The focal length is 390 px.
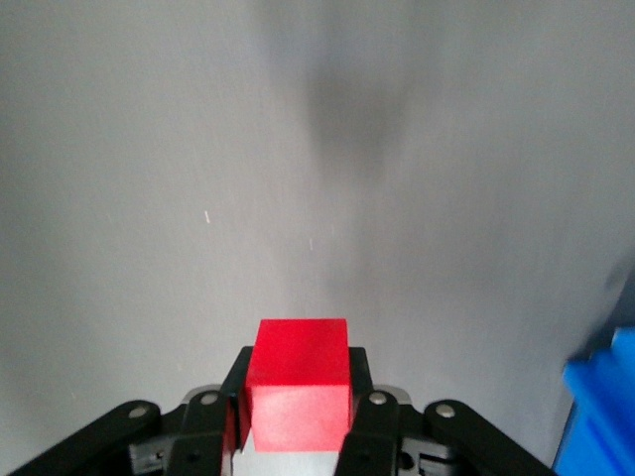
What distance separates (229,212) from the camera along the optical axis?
248mm

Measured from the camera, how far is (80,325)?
0.29m

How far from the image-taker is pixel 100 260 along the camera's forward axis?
0.27m

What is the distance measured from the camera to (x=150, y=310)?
0.29 meters

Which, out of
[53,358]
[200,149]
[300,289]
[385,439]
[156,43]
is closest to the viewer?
[385,439]

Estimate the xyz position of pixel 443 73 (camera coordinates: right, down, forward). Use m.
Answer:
(0.067, -0.091, 0.209)

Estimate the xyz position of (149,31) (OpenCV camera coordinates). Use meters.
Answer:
(-0.088, -0.107, 0.196)

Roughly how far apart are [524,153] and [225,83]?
0.591ft

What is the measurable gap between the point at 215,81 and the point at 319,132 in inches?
2.50

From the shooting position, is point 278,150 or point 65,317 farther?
point 65,317

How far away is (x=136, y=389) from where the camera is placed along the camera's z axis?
0.33m

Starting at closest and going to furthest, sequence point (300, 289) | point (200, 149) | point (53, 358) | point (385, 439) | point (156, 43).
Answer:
point (385, 439) → point (156, 43) → point (200, 149) → point (300, 289) → point (53, 358)

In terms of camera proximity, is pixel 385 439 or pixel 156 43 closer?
pixel 385 439

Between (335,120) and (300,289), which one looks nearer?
(335,120)

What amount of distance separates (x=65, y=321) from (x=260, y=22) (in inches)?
10.20

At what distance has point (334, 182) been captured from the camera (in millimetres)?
239

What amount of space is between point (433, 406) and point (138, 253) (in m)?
0.22

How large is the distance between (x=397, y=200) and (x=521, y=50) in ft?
0.34

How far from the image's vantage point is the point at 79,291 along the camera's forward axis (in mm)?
278

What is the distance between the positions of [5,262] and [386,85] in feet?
0.92

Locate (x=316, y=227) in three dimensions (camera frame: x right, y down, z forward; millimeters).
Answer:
(-3, -8, 255)

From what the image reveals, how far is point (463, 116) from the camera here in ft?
0.72

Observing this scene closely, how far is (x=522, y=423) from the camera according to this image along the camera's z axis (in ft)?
1.19
